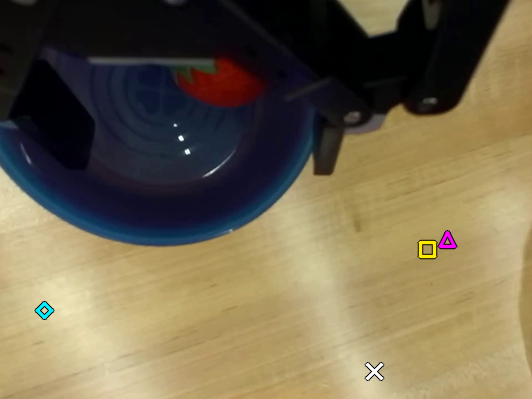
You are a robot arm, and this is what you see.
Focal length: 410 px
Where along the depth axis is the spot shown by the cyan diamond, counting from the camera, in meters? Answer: Its depth is about 0.203 m.
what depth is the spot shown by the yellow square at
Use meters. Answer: The spot shown by the yellow square sits about 0.240 m away.
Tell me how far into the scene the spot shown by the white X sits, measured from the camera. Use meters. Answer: About 0.242 m.
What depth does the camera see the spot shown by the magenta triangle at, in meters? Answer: Roughly 0.242 m.
